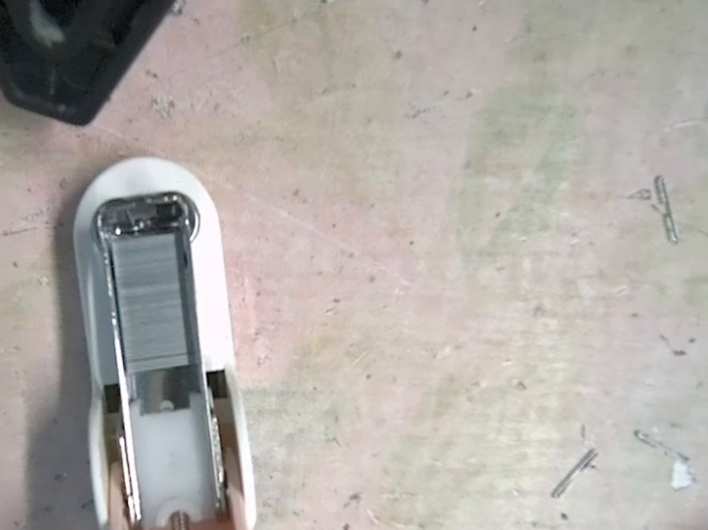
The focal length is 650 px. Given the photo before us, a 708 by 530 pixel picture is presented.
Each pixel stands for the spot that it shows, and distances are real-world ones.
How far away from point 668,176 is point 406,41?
2.34 inches

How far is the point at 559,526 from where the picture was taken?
0.478 ft

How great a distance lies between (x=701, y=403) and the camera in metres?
0.155

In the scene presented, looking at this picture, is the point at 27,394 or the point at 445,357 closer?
the point at 27,394

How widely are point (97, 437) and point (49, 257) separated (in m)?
0.038

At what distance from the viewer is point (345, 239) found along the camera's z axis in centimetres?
13.7

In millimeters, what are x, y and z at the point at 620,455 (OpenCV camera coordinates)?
(55, 39, 150)

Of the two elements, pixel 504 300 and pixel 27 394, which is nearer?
pixel 27 394

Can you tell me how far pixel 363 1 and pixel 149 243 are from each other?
0.063 metres

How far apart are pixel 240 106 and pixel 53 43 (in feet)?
0.141

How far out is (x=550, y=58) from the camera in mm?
150

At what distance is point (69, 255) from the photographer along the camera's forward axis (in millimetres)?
123

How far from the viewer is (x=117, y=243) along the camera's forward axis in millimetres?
111

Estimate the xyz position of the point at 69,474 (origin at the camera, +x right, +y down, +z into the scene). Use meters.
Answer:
(-0.057, 0.039, 0.120)

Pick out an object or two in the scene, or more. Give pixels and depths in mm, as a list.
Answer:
- small pink-and-white plastic stapler (173, 465): 103 mm

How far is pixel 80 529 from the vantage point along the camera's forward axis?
0.120m

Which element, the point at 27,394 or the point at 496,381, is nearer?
the point at 27,394

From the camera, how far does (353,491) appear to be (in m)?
0.135
